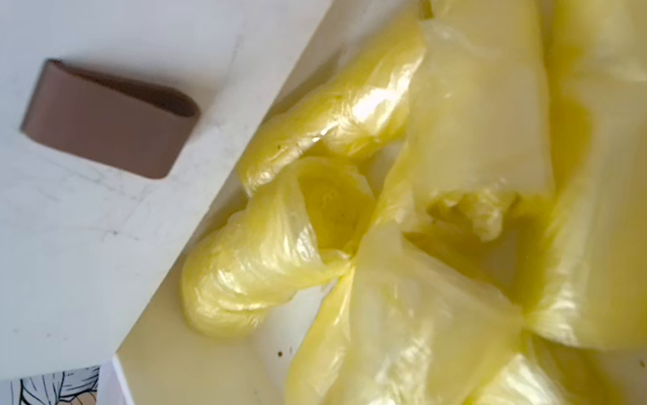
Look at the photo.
(1) The surface at 260,219 is how far from the surface at 454,350, in inches? Reply in plain English.
Solution: Close to 3.4 inches.
(2) Determine whether the surface at 129,337 or the surface at 454,350 is closer to the camera. Reply in plain English.
Solution: The surface at 454,350 is closer.
(3) Find out if the surface at 524,341 is farther than 8.6 inches from the camera
(yes/no)
Solution: no
(4) Assess if the surface at 260,219 is at a larger distance from the camera than the surface at 273,367. (yes/no)
Solution: no
